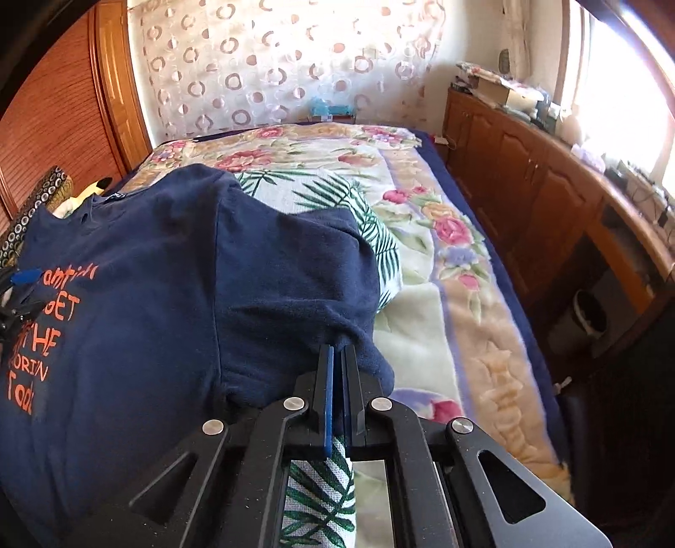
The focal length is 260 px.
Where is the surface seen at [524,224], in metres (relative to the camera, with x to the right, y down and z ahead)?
(0.877, -0.306, 0.975)

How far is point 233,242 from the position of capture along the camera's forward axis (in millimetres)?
162

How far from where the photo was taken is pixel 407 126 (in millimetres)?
1667

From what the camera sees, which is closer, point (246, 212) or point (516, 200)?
point (246, 212)

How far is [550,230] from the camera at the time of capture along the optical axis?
80.5 centimetres

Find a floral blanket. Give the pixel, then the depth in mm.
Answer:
[443,236], 633 mm

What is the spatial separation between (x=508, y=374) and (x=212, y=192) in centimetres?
52.8

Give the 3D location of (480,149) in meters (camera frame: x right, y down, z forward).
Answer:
(0.850, -0.823, 1.221)

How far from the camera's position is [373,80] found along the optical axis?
4.617ft

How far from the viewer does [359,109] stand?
1585 mm

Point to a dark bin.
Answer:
(591, 312)

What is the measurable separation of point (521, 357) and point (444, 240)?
13.68 inches

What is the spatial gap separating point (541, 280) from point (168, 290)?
1.25 metres

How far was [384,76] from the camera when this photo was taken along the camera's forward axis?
137.8 centimetres

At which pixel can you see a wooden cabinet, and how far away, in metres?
(549,202), 0.783 metres

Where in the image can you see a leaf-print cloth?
(380, 240)

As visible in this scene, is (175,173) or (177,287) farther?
(175,173)

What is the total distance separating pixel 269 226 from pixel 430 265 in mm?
466

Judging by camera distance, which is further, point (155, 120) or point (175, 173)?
point (155, 120)

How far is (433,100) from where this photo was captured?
148.1 cm

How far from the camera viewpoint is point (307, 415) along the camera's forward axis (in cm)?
7.4
